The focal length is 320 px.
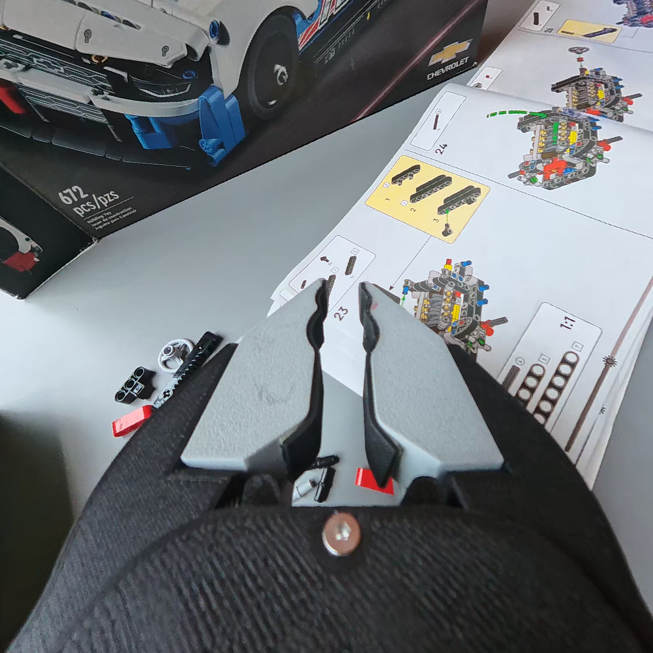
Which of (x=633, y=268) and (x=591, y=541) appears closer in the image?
(x=591, y=541)

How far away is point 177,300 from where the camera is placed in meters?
0.233

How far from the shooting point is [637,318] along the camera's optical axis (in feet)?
0.544

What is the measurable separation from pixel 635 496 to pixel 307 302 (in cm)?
17.6

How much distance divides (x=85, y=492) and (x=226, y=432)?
0.174 m

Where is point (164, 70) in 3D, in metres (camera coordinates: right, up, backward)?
(-0.102, 0.164, -0.201)

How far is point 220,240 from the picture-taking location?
25.0 cm

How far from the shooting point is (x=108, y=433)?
0.657 feet

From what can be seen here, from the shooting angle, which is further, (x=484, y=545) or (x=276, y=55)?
(x=276, y=55)

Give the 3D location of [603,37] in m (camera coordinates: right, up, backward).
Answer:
(0.263, 0.274, -0.271)

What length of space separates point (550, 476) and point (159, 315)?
0.236 m

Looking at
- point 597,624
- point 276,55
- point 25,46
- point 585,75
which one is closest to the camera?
point 597,624

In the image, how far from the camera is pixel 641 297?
16.8 centimetres

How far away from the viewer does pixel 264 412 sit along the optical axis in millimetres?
76

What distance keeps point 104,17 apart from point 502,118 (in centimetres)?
25.9

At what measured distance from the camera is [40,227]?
23.7 centimetres

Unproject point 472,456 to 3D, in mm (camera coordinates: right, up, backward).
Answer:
(30, -27, -65)

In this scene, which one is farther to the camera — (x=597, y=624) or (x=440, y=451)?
(x=440, y=451)

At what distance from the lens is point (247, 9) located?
194mm

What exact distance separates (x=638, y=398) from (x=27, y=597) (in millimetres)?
324

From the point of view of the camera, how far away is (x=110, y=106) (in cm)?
20.4

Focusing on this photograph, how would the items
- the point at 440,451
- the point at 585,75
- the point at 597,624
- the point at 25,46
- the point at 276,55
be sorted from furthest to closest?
the point at 585,75
the point at 276,55
the point at 25,46
the point at 440,451
the point at 597,624

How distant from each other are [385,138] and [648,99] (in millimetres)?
212
